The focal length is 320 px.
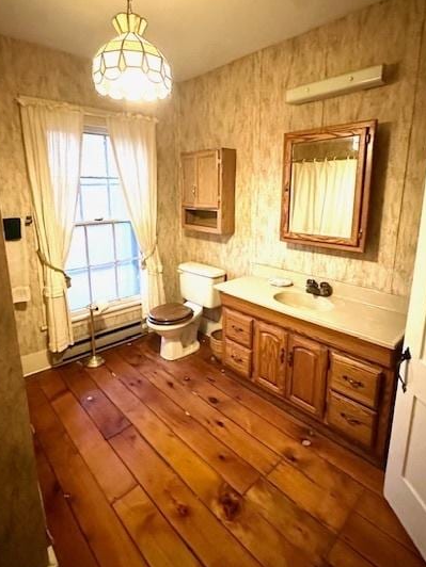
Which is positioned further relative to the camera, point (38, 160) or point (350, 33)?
point (38, 160)

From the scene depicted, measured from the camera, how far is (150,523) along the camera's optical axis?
1.58m

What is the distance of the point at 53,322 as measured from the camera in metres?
2.73

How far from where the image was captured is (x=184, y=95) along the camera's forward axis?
10.3 ft

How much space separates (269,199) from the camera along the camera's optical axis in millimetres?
2586

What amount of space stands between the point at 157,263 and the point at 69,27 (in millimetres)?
1991

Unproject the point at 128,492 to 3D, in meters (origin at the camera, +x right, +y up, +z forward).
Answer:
(-0.44, -1.10, 1.74)

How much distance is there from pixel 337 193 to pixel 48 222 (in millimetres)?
2219

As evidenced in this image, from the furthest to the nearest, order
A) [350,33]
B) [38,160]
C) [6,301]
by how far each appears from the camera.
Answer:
[38,160] → [350,33] → [6,301]

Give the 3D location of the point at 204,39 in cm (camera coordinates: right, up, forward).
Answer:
(-6, 181, 226)

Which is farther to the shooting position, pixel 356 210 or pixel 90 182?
pixel 90 182

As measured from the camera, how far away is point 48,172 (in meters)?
2.49

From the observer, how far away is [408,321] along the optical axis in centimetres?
143

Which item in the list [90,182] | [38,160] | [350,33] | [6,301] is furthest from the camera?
[90,182]

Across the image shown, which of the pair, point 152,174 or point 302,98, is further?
point 152,174

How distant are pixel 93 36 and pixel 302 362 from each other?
8.94ft

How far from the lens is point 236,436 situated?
6.90 ft

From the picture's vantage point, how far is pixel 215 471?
6.08 feet

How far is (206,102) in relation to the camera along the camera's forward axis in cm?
292

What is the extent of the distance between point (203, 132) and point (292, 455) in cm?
280

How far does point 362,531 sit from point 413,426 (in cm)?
56

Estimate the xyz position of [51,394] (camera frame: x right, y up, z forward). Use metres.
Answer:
(-1.24, -0.86, 2.54)

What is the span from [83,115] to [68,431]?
2418 mm
